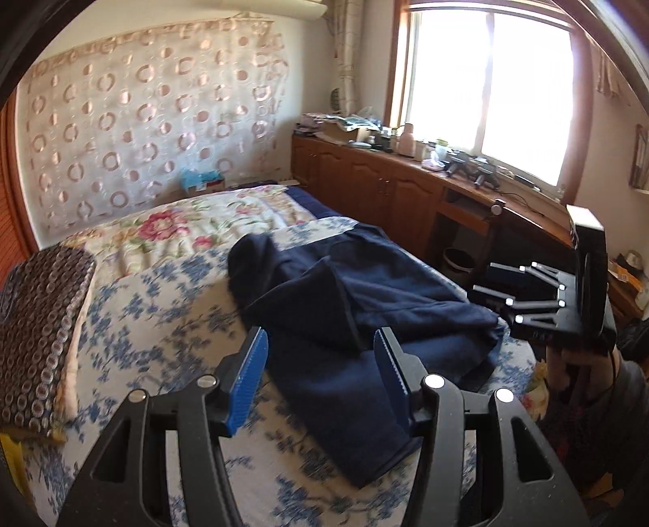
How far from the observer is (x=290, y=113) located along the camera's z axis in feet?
6.068

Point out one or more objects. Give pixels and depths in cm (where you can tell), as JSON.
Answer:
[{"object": "brown ring-patterned pillow", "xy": [37, 324]}, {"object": "dark navy garment", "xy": [365, 292], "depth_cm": 32.2}, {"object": "rose-print quilt", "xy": [183, 227], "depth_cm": 95.8}]

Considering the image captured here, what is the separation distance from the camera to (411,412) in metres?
0.065

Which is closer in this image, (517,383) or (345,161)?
(517,383)

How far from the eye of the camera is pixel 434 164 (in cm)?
121.1

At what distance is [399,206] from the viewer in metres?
1.400

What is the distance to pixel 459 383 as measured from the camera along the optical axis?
216 millimetres

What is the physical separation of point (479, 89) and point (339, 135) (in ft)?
3.523

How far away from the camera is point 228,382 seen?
0.075 metres

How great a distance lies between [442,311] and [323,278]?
15.6cm

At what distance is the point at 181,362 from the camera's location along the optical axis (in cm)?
22.0

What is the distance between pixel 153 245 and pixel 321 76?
6.657 feet

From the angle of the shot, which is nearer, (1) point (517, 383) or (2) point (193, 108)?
(1) point (517, 383)

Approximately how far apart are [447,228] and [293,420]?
1427 millimetres

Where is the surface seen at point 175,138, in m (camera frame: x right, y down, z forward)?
(-1.086, -0.973, 1.433)

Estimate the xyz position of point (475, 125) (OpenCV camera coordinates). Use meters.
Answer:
(1.000, -0.940, 1.199)

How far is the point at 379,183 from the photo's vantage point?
1.463m

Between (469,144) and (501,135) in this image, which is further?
(469,144)
